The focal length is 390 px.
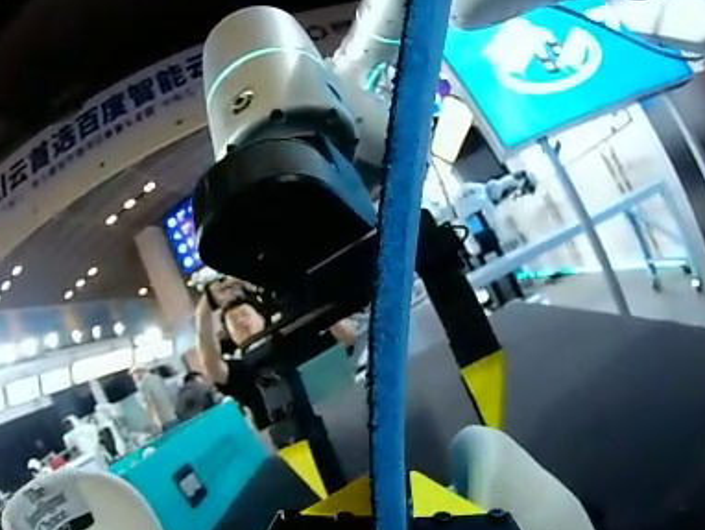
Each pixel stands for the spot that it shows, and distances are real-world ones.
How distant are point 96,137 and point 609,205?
23.656 feet

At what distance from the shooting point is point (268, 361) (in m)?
0.21

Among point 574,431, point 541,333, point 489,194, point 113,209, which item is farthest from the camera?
point 113,209

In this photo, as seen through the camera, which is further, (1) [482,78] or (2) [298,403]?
(1) [482,78]

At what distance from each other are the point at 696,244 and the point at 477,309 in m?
2.13

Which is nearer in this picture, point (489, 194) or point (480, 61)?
point (480, 61)

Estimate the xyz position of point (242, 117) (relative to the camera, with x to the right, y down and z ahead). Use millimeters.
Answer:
(-69, -92, 224)

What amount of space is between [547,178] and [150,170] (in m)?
6.27

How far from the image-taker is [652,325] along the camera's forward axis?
0.35 metres

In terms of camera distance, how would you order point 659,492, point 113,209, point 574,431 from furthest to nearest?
point 113,209 > point 574,431 > point 659,492

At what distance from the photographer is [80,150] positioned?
535.6 centimetres

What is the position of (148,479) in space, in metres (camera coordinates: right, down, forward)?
(-0.269, 0.255, 0.392)

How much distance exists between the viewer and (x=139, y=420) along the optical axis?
4.58m

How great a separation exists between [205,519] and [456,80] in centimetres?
159.9

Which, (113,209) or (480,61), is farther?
(113,209)

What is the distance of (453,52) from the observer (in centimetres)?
140.7

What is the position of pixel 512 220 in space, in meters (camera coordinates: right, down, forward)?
(1.620, -0.493, 3.774)

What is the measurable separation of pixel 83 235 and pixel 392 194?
7919 millimetres

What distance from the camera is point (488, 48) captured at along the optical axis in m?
1.36

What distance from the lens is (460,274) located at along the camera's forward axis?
178mm

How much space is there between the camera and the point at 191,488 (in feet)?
1.48

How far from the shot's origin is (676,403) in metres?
0.20

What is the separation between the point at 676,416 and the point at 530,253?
1.97 metres
